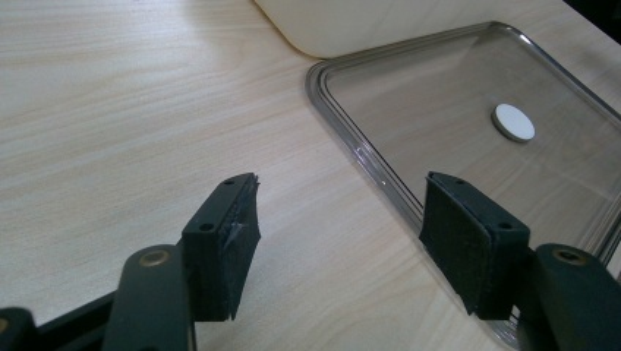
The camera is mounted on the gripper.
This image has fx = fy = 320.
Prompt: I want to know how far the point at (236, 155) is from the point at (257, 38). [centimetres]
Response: 9.6 centimetres

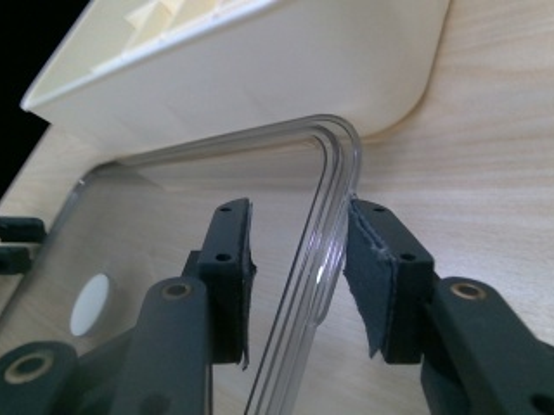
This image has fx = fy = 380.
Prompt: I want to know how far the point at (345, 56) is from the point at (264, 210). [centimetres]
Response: 8.9 centimetres

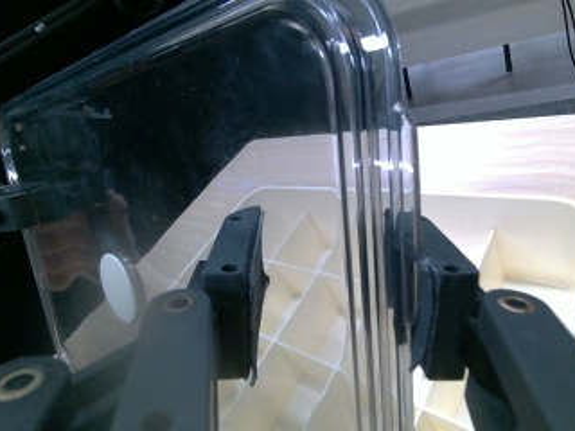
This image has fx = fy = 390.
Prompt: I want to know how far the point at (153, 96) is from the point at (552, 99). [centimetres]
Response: 153.4 centimetres

